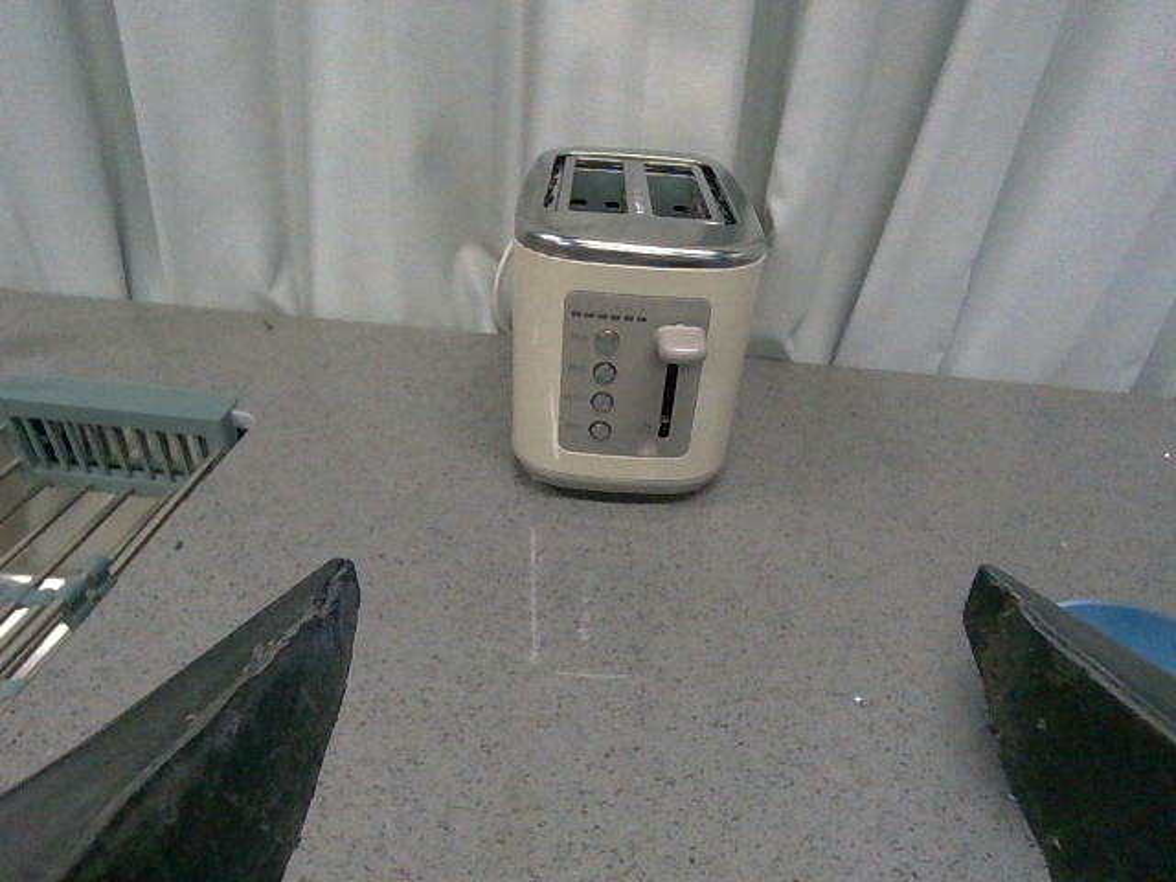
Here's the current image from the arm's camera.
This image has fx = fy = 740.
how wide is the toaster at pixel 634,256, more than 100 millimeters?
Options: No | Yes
Yes
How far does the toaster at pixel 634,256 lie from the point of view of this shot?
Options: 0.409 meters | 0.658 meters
0.409 meters
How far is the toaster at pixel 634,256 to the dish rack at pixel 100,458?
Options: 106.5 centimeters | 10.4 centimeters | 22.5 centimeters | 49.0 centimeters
49.0 centimeters
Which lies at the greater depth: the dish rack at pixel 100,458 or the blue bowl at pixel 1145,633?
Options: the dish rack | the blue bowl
the dish rack
